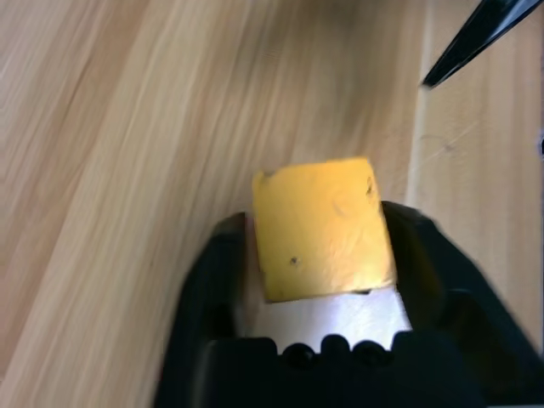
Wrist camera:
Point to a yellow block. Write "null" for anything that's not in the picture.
322,228
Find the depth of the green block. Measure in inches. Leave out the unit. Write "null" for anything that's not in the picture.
null
